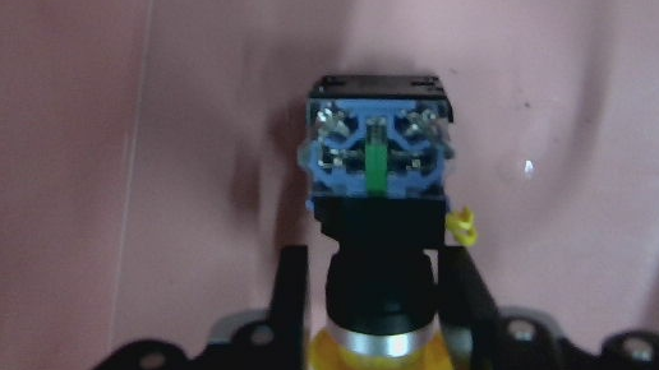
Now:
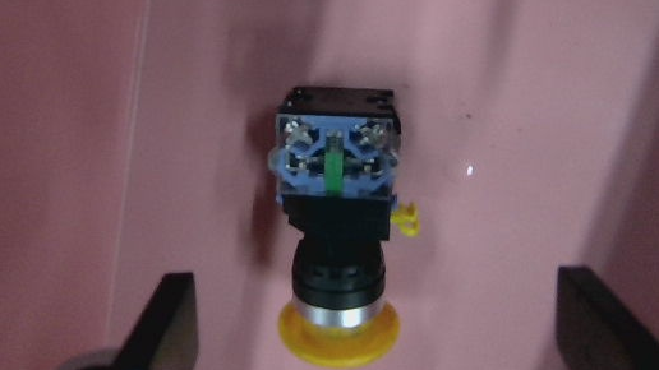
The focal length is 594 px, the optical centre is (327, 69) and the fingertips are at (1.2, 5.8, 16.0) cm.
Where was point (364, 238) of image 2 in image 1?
[413, 248]
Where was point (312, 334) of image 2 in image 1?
[351, 366]
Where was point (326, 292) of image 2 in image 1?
[367, 314]
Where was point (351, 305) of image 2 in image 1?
[398, 330]
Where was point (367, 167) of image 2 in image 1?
[415, 162]
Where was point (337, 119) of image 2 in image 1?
[380, 103]
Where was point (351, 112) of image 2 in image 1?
[397, 95]
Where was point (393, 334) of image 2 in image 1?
[447, 367]
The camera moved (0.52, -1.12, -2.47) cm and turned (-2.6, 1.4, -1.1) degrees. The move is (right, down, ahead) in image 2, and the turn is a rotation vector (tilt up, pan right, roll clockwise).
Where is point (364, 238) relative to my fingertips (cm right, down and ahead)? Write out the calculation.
Same point in image 1: (413, 248)
Lens distortion: small
Corrected for the turn = (413, 248) rotated by (2.6, -1.4, 1.1) degrees = (394, 220)
Disparity in x = 394 - 364 = 30 px
Pixels from centre = 394 - 327 = 67 px
Depth = (focal length × move right - pixels from centre × move ahead) / disparity = (594 × 0.52 - 67 × (-2.47)) / 30 = (308.88 - (-165.49)) / 30 = 474.37 / 30 = 15.8 cm
Right of the camera = (x - centre x) × depth / focal length = (364 - 327) × 15.8 / 594 = 1.0 cm
Down from the camera = (y - centre y) × depth / focal length = (238 - 69) × 15.8 / 594 = 4.5 cm
From the fingertips = (right, down, depth) - fingertips = (1.0, 4.5, 15.8) - (1.2, 5.8, 16.0) = (-0.2, -1.3, -0.2) cm
If I closed now, would that point be between the fingertips? maybe
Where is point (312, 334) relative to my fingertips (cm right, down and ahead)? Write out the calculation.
Same point in image 1: (351, 366)
Lens distortion: small
Corrected for the turn = (351, 366) rotated by (2.6, -1.4, 1.1) degrees = (331, 333)
Disparity in x = 331 - 312 = 19 px
Pixels from centre = 331 - 327 = 4 px
Depth = (focal length × move right - pixels from centre × move ahead) / disparity = (594 × 0.52 - 4 × (-2.47)) / 19 = (308.88 - (-9.88)) / 19 = 318.76 / 19 = 16.8 cm
Right of the camera = (x - centre x) × depth / focal length = (312 - 327) × 16.8 / 594 = -0.4 cm
Down from the camera = (y - centre y) × depth / focal length = (334 - 69) × 16.8 / 594 = 7.5 cm
From the fingertips = (right, down, depth) - fingertips = (-0.4, 7.5, 16.8) - (1.2, 5.8, 16.0) = (-1.6, 1.7, 0.8) cm
If I closed now, would that point be between the fingertips? maybe
